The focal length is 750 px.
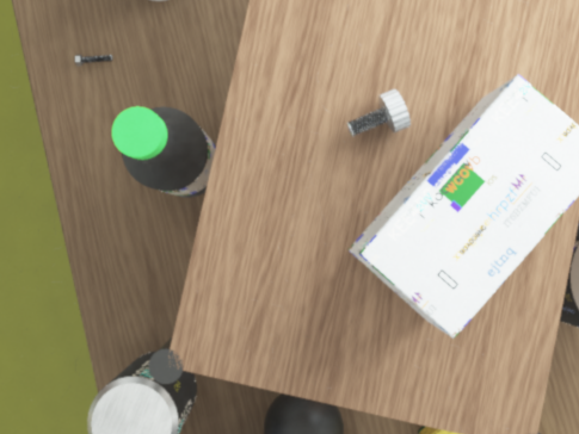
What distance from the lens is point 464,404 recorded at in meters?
0.45

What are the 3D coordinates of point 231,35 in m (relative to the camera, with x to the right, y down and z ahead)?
(-0.053, -0.166, 0.675)

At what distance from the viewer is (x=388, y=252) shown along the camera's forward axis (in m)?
0.38

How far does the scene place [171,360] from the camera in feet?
1.48

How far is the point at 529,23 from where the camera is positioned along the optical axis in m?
0.45

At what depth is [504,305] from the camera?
451mm

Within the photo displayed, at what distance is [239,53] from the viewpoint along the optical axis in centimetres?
45.2

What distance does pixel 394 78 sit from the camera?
45.3 cm

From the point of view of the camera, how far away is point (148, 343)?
0.67m

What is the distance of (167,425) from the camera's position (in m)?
0.55
